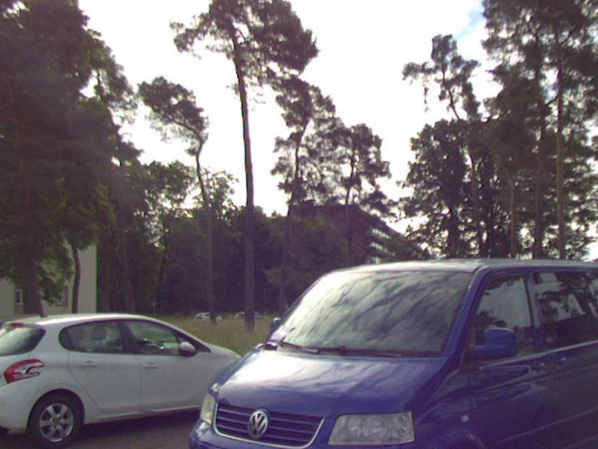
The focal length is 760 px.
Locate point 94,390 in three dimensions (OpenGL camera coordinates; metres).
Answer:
(-2.38, -1.87, -8.79)

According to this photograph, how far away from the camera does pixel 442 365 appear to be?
180 inches

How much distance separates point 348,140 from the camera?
218 feet

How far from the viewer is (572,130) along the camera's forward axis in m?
46.0

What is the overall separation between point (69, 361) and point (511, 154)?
41043 mm

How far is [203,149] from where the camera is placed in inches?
2392

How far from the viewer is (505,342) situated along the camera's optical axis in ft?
15.5

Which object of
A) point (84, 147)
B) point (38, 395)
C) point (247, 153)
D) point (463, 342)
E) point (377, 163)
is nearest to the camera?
point (463, 342)

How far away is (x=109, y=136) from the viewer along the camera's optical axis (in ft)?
98.2

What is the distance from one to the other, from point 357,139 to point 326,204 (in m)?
6.30

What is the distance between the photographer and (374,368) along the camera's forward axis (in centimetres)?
465

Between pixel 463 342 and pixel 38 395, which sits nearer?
pixel 463 342

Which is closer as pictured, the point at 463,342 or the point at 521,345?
the point at 521,345

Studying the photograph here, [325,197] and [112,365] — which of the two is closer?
[112,365]

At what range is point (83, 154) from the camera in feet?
89.6

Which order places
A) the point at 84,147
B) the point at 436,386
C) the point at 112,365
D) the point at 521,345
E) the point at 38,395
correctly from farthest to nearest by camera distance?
the point at 84,147
the point at 112,365
the point at 38,395
the point at 521,345
the point at 436,386

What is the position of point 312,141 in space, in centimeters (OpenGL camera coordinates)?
(119, 733, -7057)

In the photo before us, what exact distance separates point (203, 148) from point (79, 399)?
172ft

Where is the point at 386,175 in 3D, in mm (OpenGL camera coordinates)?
(7153, 3882, -62622)

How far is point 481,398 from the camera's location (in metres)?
4.73

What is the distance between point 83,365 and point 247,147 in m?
29.2

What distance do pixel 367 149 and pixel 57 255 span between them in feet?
112

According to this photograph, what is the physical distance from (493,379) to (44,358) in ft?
18.0
